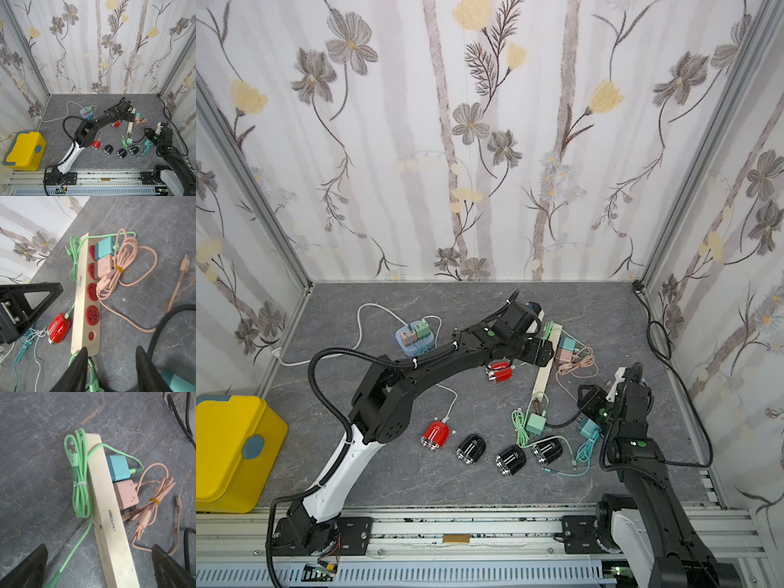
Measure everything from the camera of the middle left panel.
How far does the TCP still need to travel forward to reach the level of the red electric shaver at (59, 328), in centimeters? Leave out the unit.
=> 14
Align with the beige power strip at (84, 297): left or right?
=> left
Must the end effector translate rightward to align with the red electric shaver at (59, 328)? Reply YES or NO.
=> NO.
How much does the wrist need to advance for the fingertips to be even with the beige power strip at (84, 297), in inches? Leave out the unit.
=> 5
